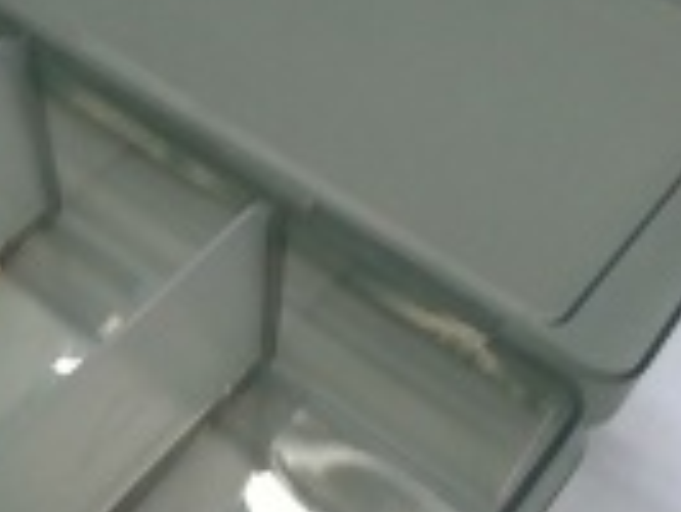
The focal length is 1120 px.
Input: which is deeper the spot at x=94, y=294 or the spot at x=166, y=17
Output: spot at x=166, y=17
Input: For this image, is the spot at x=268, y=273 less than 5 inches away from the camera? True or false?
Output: False.
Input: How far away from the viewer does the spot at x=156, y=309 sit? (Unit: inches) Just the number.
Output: 5.5
